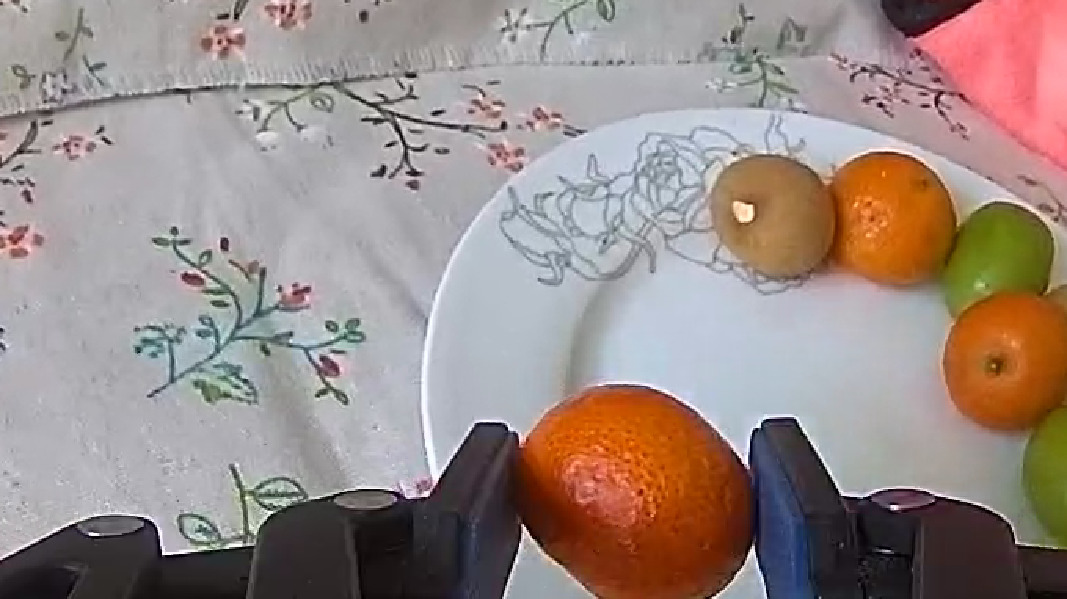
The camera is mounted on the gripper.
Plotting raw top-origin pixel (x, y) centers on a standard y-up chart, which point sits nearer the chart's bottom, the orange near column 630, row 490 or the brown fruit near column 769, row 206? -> the brown fruit
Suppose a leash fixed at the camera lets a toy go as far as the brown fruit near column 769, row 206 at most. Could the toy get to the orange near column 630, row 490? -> yes
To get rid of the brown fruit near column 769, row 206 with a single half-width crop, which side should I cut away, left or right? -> right
